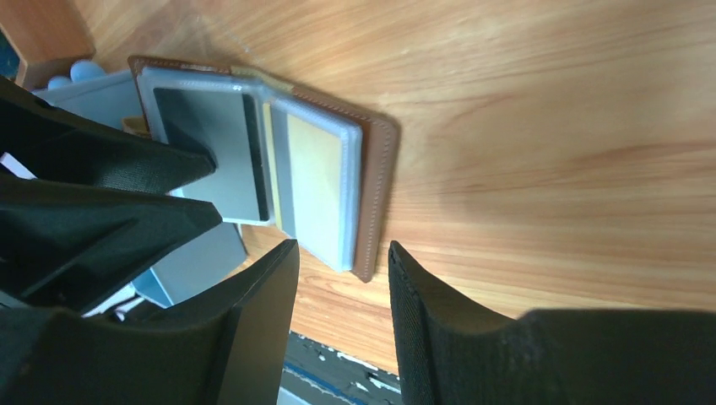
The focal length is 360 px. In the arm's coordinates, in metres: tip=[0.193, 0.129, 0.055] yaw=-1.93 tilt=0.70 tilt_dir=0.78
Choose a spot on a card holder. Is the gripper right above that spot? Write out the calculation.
Card holder: pixel (380, 194)
Where the gripper would land: (394, 202)
Gap right in the image ~ -0.006 m
Gap up in the image ~ 0.004 m
Image right, in the arm's axes = (cos(yaw), sin(yaw)) = (cos(-1.93), sin(-1.93)) = (-0.352, -0.936)
Image up, in the arm's axes = (-sin(yaw), cos(yaw)) = (0.936, -0.352)
Move = gap right * image right + gap up * image up = -0.006 * (-0.352, -0.936) + 0.004 * (0.936, -0.352) = (0.006, 0.004) m
Target = tip + move = (0.193, 0.129) + (0.006, 0.004) = (0.199, 0.133) m
Distance to move = sqrt(0.006**2 + 0.004**2) = 0.007 m
Lined up (within 0.02 m)? 0.007 < 0.02, so yes
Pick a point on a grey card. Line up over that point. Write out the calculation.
Grey card: pixel (211, 135)
Where the gripper would land: (394, 202)
Gap right in the image ~ -0.103 m
Gap up in the image ~ 0.018 m
Image right, in the arm's axes = (cos(yaw), sin(yaw)) = (cos(-1.93), sin(-1.93)) = (-0.352, -0.936)
Image up, in the arm's axes = (-sin(yaw), cos(yaw)) = (0.936, -0.352)
Move = gap right * image right + gap up * image up = -0.103 * (-0.352, -0.936) + 0.018 * (0.936, -0.352) = (0.053, 0.090) m
Target = tip + move = (0.193, 0.129) + (0.053, 0.090) = (0.246, 0.219) m
Distance to move = sqrt(0.053**2 + 0.090**2) = 0.104 m
Already lined up (within 0.02 m)? 0.104 >= 0.02, so no
